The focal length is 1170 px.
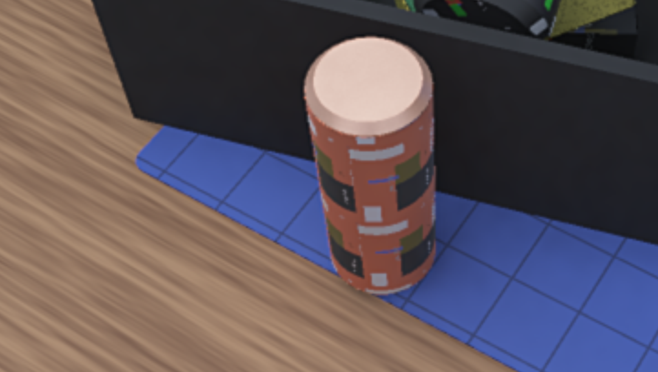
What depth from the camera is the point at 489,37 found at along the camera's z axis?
51.6 cm

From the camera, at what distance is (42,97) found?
679 mm

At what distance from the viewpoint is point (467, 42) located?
0.518 m

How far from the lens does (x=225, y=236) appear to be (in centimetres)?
61.4

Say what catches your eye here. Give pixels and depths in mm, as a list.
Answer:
- can [374, 161]: 491 mm

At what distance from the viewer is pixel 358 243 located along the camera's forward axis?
21.45 inches

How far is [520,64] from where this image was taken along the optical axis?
0.516 metres

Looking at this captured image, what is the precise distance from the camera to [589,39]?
0.626 m
